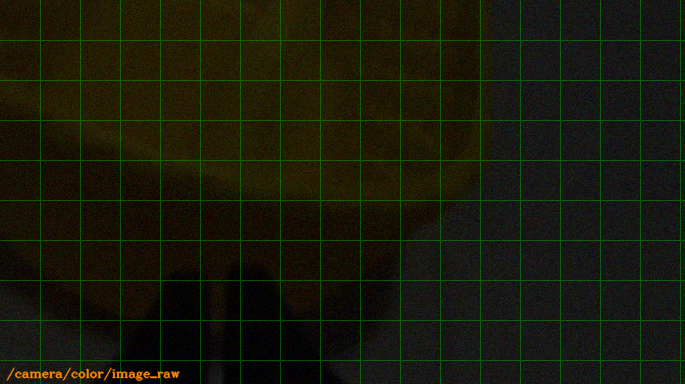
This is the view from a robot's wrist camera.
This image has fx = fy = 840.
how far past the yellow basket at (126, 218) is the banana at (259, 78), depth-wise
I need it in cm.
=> 11.0 cm
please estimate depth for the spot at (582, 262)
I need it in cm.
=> 37.9 cm
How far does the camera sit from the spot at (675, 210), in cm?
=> 42.7 cm
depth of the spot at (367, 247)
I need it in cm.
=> 23.8 cm
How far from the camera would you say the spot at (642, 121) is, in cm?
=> 46.6 cm
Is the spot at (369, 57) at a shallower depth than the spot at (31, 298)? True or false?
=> false
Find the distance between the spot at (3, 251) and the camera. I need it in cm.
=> 28.3 cm
